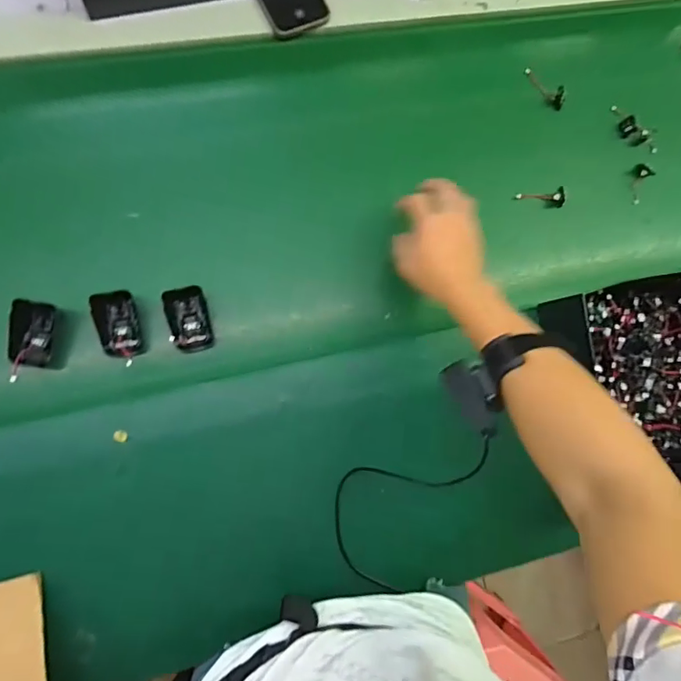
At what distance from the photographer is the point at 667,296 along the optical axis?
24.41 inches

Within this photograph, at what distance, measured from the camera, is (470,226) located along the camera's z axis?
0.516 metres

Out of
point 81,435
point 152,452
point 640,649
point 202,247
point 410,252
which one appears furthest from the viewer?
point 202,247

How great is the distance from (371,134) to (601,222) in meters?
0.394

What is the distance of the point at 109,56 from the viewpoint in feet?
2.085

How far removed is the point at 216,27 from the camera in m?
0.619

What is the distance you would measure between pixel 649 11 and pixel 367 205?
48.3 cm

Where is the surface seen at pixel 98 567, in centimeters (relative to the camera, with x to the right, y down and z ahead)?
(-34.7, 32.4, 69.9)

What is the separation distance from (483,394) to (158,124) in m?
0.616

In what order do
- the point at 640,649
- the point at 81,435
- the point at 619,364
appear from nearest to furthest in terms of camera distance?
the point at 640,649, the point at 619,364, the point at 81,435

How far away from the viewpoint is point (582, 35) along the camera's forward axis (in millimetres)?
732

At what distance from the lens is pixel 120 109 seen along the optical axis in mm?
693

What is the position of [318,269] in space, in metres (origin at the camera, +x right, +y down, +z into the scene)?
(-0.041, -0.128, 0.906)

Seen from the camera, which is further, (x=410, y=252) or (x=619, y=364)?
(x=619, y=364)

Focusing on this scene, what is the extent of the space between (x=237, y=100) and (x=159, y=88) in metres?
0.119

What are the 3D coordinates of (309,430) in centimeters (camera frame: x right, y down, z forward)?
(-4.9, 14.3, 77.9)

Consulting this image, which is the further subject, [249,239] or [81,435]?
[249,239]

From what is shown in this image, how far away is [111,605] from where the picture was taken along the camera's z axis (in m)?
0.699

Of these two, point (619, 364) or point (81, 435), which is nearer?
point (619, 364)

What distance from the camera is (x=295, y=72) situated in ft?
2.590

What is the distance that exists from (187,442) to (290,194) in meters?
0.451

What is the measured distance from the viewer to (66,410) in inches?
25.54

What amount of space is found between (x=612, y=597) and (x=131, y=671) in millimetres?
684
